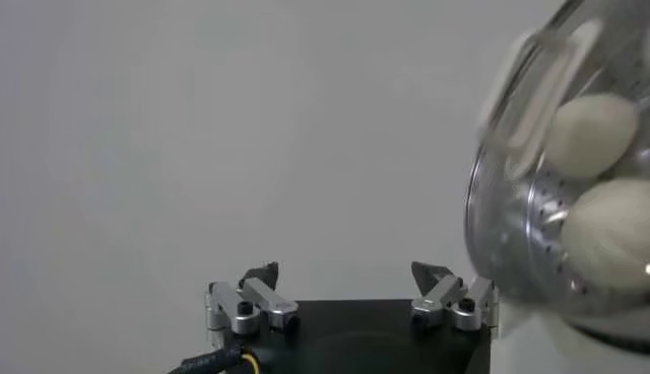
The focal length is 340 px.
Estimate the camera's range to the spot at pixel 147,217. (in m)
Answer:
0.662
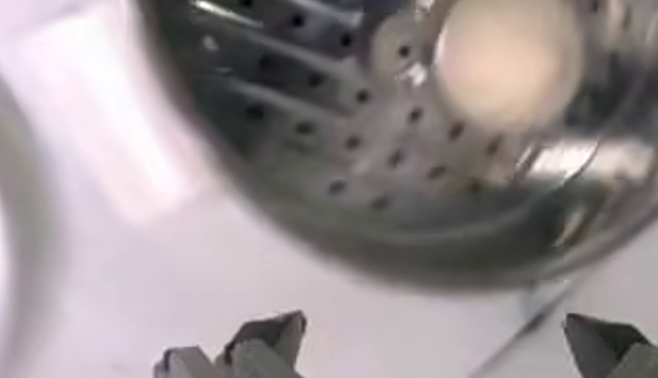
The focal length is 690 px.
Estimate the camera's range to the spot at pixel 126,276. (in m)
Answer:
0.469
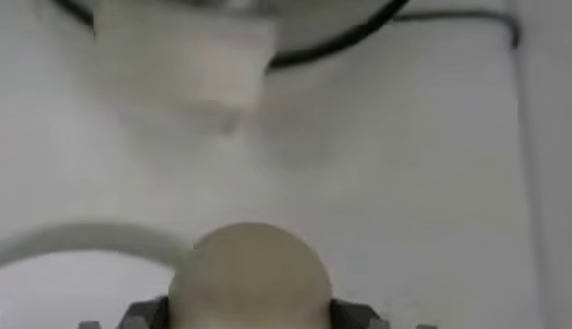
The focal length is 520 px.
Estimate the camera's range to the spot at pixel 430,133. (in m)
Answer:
0.494
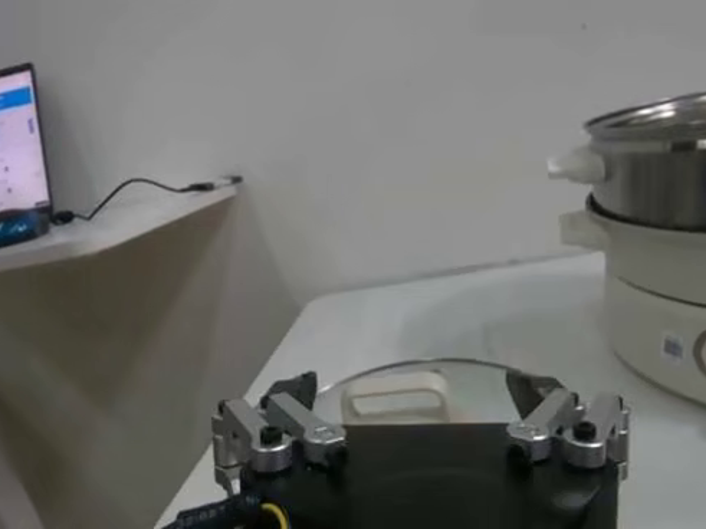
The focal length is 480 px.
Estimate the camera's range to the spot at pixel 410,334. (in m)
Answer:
0.592
